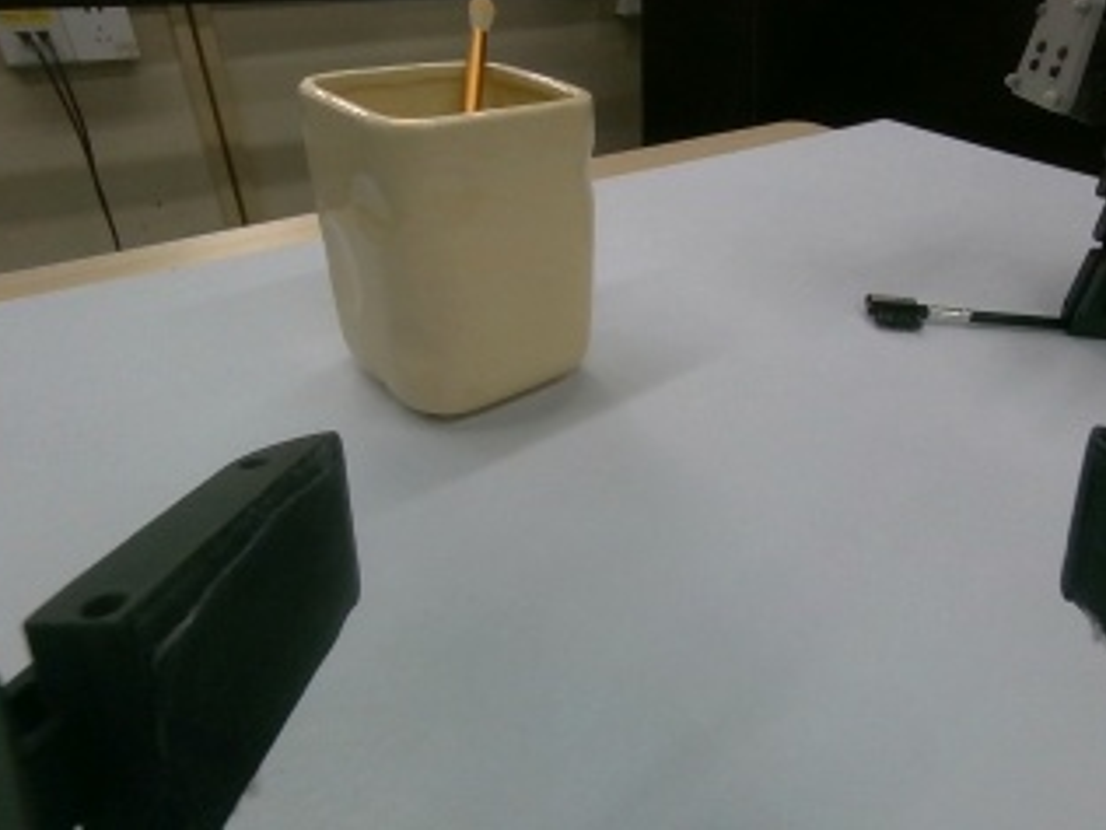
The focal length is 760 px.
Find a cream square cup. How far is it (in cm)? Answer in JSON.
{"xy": [449, 187], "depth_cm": 23.3}
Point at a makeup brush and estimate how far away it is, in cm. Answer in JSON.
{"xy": [481, 40], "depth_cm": 29.4}
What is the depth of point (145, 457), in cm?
26.4
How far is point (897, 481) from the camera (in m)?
0.27
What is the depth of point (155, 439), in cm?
27.2
